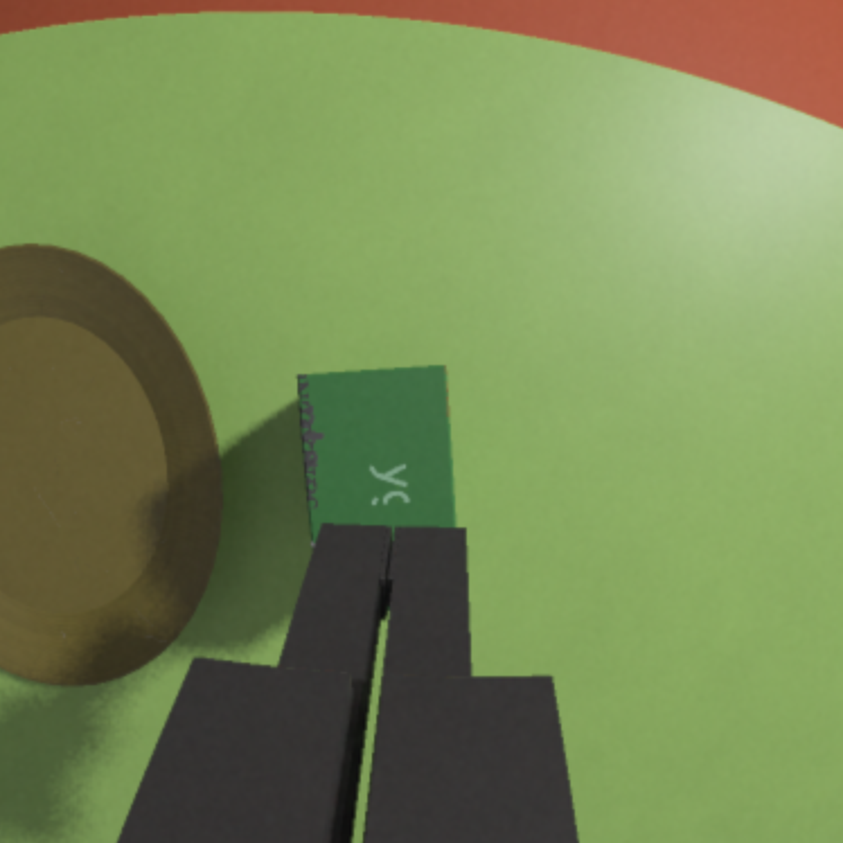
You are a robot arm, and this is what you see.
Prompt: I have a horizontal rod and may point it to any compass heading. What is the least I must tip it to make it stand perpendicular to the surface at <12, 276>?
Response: 58 degrees

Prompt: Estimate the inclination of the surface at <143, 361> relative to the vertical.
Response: 59 degrees

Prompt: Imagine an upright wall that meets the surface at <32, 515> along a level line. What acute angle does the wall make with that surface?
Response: 90 degrees

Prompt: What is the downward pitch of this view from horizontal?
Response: 85 degrees

